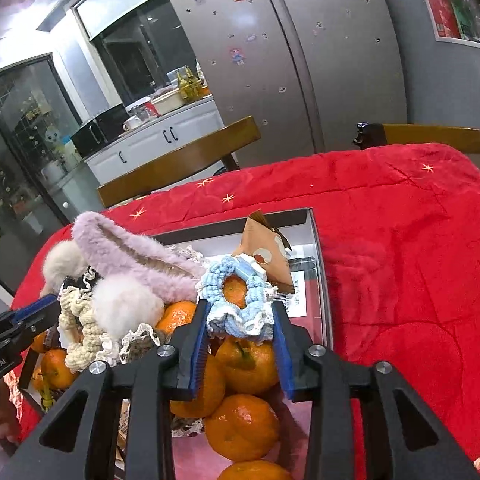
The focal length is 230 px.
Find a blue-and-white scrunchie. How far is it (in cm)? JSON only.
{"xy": [252, 322], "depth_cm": 10.8}
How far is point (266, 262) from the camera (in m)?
0.157
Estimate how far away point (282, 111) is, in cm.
86.7
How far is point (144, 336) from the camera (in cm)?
12.1
